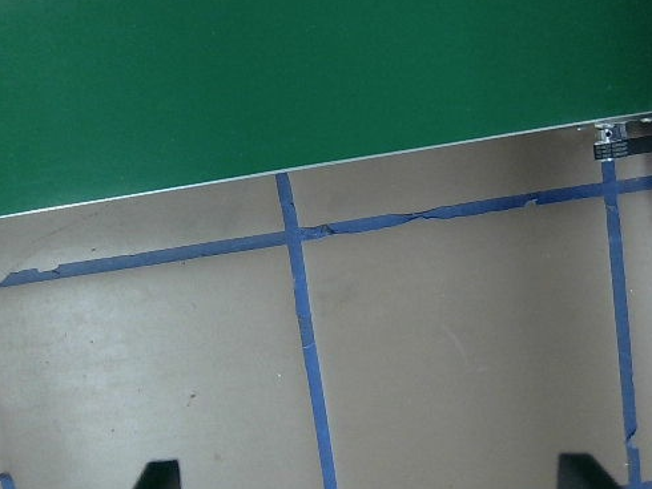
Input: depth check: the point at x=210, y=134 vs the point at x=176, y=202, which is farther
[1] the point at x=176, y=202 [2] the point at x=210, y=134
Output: [1] the point at x=176, y=202
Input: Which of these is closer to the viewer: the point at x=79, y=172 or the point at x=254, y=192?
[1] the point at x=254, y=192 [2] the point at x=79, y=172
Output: [2] the point at x=79, y=172
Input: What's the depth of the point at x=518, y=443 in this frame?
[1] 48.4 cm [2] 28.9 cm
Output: [1] 48.4 cm
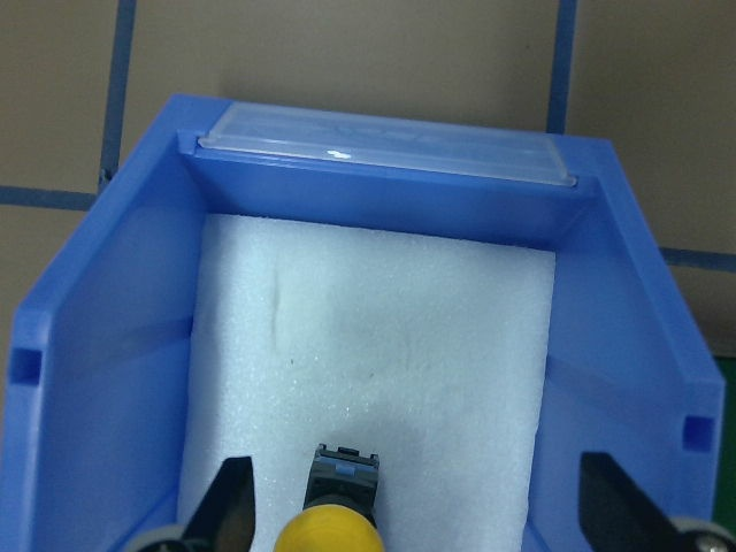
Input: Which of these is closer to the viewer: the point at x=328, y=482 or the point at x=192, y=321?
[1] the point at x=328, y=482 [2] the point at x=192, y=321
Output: [1] the point at x=328, y=482
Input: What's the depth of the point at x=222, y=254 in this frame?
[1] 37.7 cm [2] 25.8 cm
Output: [2] 25.8 cm
